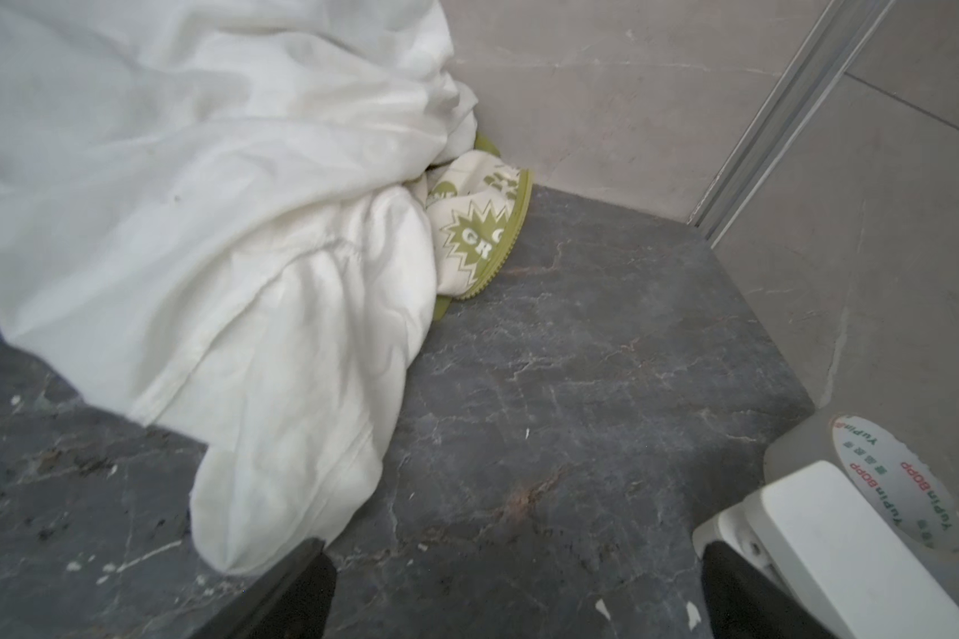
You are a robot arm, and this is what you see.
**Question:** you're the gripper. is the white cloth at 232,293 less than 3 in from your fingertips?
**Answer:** no

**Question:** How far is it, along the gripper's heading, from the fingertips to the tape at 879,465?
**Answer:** approx. 12.4 cm

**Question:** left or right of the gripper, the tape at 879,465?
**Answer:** right

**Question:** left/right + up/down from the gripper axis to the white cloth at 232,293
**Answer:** 10.2 cm left, 3.9 cm up

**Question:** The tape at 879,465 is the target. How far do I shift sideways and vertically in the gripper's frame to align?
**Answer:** 24.1 cm right, 9.4 cm down

